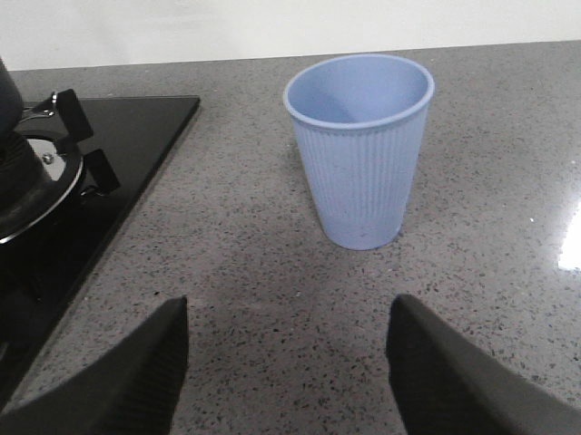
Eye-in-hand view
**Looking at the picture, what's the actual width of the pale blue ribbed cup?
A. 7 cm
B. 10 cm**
A

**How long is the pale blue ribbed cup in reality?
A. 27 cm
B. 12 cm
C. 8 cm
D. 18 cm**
B

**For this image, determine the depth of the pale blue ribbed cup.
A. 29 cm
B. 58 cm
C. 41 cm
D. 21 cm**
A

